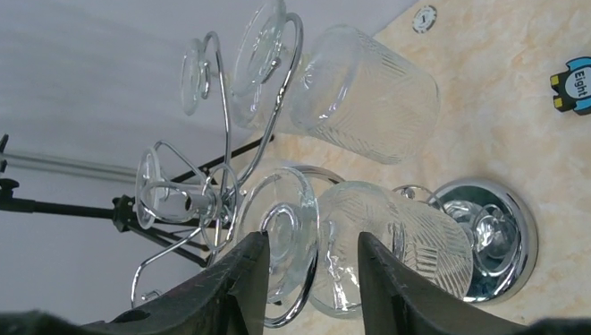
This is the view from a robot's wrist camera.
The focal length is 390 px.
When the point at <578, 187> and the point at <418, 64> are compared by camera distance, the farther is the point at <418, 64>.
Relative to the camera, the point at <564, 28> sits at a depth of 40.1 cm.
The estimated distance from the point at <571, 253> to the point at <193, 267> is 91.8 cm.
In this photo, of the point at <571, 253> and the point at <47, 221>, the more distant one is the point at <47, 221>.
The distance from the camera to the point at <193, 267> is 106.6 cm.
